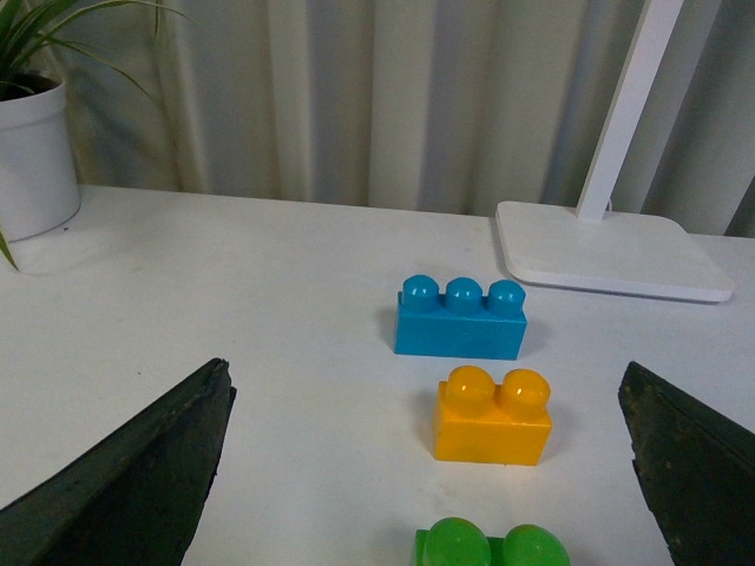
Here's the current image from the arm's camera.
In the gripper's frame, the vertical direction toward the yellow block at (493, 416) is down.
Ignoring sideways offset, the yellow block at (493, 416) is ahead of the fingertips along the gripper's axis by 5 inches.
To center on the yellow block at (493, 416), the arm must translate right.
